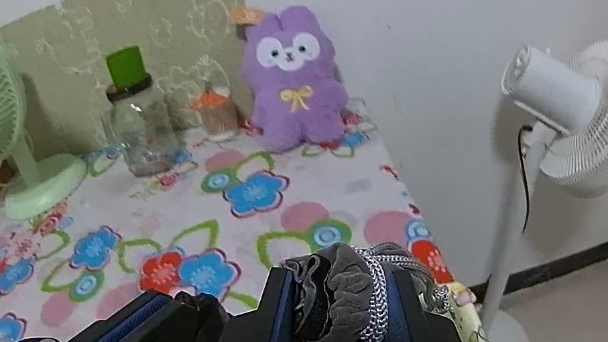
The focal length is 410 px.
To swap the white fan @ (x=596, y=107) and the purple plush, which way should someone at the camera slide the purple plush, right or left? Right.
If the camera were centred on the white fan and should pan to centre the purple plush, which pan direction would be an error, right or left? Right.
